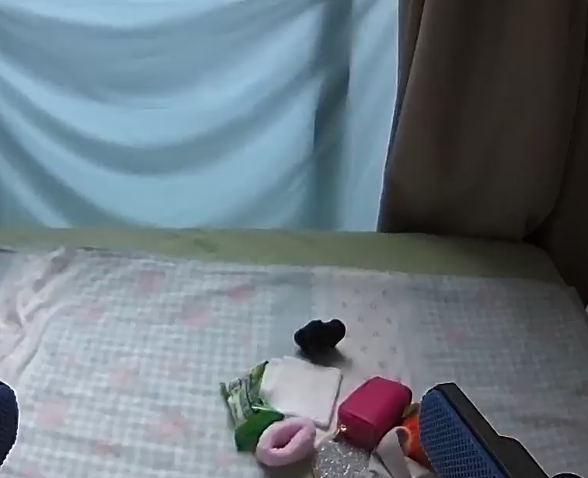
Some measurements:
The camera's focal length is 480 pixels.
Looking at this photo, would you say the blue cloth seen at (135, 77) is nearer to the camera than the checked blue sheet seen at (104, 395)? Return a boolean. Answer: False
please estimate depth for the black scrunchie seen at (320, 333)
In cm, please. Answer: I'd estimate 69.6 centimetres.
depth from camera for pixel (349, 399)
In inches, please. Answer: About 24.2 inches from the camera.
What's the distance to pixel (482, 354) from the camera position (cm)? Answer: Its depth is about 72.9 centimetres.
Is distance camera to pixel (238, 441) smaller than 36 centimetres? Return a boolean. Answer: False
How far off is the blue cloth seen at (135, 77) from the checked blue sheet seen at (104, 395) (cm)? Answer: Approximately 69.3 centimetres.
